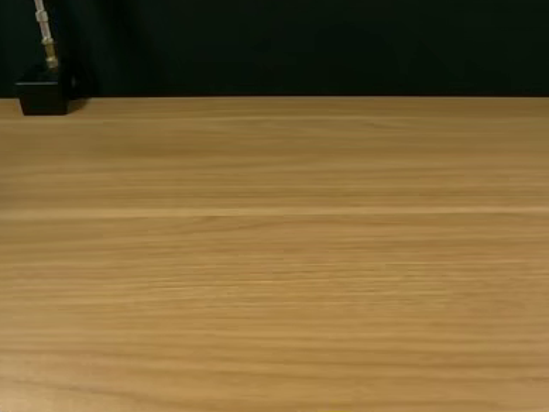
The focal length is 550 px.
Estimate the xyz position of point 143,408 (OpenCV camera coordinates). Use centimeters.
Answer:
(-6.5, 10.1, 26.5)

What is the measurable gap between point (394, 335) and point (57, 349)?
0.189m

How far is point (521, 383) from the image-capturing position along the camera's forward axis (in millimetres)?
278

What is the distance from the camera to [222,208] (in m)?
0.420

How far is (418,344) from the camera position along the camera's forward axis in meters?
0.301

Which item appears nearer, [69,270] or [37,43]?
[69,270]

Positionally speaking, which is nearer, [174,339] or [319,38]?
[174,339]

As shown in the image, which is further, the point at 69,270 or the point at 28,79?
the point at 28,79

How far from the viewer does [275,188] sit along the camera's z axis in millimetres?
446

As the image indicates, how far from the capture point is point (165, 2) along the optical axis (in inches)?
26.78

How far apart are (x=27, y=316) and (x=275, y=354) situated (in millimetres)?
150

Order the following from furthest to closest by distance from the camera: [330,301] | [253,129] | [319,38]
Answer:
[319,38] > [253,129] > [330,301]

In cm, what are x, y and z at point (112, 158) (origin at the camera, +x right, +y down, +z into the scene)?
(-14.3, -4.1, 48.9)

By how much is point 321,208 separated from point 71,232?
0.184m

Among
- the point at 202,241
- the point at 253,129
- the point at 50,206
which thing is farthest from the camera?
the point at 253,129

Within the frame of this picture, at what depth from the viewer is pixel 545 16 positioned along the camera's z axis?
661 mm

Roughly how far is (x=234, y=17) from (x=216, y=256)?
0.410m

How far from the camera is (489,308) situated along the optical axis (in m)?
0.326

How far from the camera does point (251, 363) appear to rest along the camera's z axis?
0.291 m

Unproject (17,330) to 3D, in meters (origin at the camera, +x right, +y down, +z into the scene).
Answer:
(-0.148, 0.072, 0.311)

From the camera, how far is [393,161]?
19.05 inches

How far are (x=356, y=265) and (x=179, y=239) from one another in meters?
0.124

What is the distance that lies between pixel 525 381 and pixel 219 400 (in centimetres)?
15.9
